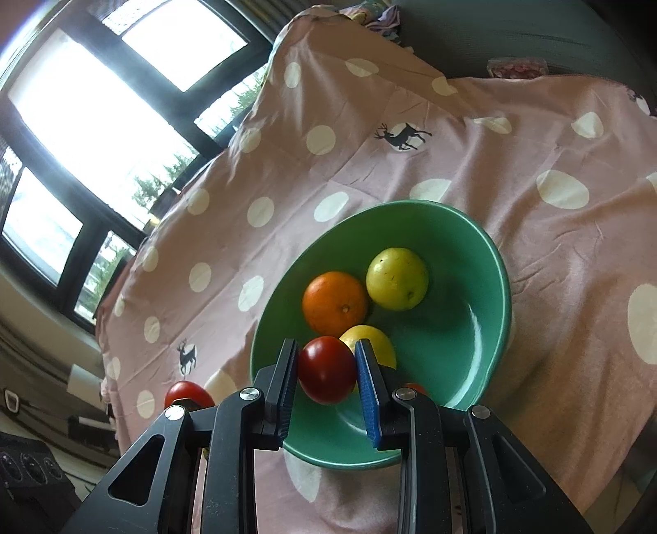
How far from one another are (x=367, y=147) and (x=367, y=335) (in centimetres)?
38.6

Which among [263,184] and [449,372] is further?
[263,184]

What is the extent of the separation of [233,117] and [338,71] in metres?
0.91

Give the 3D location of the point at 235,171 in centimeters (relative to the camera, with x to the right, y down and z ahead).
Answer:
(-21.5, -25.7, 53.0)

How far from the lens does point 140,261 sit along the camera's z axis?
0.55 metres

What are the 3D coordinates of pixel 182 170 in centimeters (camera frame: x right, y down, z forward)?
(-73.4, -56.4, 104.8)

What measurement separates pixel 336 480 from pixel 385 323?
0.14 metres

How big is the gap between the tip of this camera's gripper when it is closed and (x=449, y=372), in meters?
0.10

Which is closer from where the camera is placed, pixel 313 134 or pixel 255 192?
pixel 313 134

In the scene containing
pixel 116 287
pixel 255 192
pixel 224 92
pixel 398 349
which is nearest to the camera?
pixel 398 349

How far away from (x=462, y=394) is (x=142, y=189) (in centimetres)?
144.7

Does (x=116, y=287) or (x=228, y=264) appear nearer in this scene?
(x=228, y=264)

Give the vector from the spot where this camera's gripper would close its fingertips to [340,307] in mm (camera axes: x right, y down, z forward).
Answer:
(11, -14, 92)

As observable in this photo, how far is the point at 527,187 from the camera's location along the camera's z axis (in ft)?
0.66

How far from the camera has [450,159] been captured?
12.14 inches

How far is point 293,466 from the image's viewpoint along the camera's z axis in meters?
0.19

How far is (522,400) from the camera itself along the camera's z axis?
11.7cm

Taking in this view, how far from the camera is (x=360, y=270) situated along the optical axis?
240mm

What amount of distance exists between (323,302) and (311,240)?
181 millimetres

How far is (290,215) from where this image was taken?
1.539 feet

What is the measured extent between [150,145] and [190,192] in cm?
76.9

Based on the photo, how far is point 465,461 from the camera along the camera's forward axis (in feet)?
0.17

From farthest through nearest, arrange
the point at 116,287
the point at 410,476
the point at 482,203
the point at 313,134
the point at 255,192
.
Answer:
the point at 116,287, the point at 255,192, the point at 313,134, the point at 482,203, the point at 410,476

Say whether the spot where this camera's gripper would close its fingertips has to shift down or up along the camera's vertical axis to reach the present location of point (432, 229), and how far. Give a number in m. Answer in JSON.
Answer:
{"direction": "up", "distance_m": 0.077}

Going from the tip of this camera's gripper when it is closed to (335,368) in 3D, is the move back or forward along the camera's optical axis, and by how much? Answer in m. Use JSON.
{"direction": "back", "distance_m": 0.027}

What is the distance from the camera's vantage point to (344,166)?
0.45 metres

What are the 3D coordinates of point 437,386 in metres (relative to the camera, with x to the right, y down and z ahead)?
(0.082, 0.078, 0.164)
